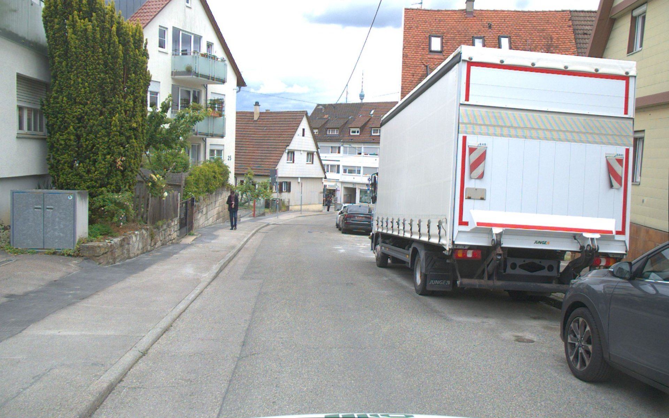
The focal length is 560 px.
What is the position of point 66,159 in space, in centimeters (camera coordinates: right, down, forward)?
(-594, -95, 1220)

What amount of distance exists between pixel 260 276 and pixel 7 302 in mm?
5306

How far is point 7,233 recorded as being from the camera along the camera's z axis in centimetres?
1065

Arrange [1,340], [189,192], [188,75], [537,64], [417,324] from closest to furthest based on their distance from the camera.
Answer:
[1,340] < [417,324] < [537,64] < [189,192] < [188,75]

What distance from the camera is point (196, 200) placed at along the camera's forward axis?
23.6m

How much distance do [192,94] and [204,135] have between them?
104 inches

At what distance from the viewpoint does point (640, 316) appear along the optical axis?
449 centimetres

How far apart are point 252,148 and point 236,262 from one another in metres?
46.0

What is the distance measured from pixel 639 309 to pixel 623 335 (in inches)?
14.2

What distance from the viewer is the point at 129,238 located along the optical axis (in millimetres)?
12436

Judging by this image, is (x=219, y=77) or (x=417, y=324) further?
(x=219, y=77)

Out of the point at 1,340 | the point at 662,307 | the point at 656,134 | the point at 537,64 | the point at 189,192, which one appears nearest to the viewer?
the point at 662,307

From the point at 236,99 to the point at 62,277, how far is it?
25.7m

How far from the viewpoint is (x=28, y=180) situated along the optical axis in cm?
1207

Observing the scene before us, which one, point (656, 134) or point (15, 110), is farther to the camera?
point (656, 134)

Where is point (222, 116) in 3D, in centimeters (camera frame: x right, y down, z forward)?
(-632, -455, 3027)

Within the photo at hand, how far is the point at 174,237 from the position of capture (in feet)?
57.6

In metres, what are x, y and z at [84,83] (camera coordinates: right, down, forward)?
(-5.41, -2.47, 11.89)

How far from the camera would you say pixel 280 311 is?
803 cm

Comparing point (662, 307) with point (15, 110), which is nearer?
point (662, 307)

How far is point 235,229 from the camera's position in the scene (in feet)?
84.7

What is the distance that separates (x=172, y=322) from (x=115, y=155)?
6500mm

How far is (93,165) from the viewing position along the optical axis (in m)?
12.2
